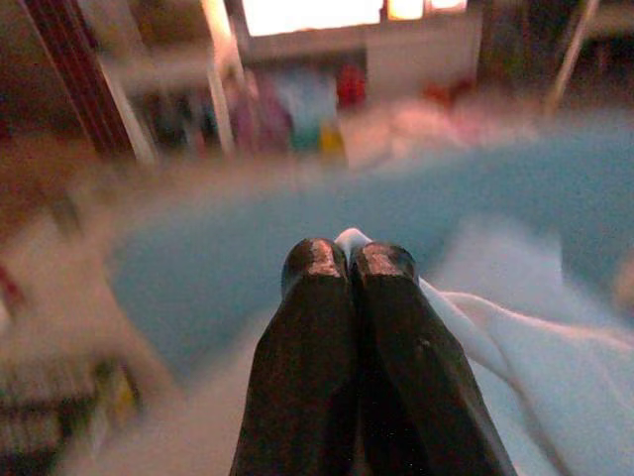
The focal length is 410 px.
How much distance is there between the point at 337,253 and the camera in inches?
3.38

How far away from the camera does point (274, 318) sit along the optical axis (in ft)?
0.236

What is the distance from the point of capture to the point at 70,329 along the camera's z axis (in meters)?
0.876

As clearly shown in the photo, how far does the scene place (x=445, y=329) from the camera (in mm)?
65

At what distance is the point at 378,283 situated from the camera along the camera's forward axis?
0.072m

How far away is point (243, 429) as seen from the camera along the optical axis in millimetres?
52

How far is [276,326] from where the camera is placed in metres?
0.067

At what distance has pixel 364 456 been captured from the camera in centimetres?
6.3
